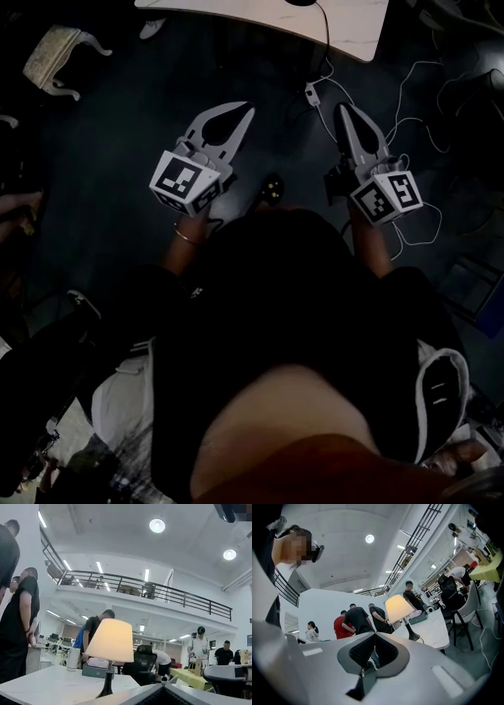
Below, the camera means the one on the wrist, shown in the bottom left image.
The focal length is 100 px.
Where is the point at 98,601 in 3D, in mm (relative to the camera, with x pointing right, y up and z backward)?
(-952, 109, -3887)

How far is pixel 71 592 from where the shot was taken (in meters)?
4.162

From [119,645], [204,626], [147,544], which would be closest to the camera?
[119,645]

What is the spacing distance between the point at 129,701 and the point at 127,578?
4.461 meters

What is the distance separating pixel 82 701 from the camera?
331mm

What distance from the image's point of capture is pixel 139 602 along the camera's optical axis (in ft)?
12.074

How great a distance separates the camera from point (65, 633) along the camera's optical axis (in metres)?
5.902

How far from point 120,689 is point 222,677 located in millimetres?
602

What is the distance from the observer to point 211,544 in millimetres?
3228

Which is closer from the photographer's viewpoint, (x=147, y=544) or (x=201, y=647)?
(x=201, y=647)

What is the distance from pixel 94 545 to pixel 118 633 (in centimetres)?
547.4

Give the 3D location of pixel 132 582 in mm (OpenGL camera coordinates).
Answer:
(247, 902, -4434)

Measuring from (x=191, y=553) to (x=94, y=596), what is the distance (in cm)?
427.2

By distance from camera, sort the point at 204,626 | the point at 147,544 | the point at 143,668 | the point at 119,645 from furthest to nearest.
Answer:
the point at 147,544 → the point at 204,626 → the point at 143,668 → the point at 119,645

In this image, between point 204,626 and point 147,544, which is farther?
point 147,544

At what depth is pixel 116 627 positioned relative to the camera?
1.441ft

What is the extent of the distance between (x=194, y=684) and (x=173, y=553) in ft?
16.076

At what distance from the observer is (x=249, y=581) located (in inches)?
102.36

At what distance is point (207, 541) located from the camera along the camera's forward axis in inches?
127.48

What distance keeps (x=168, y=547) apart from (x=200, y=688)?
4993mm

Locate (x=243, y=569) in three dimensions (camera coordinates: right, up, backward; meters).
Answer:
(4.717, 1.968, -2.781)

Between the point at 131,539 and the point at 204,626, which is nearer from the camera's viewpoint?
the point at 204,626

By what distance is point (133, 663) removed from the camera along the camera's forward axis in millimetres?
1795
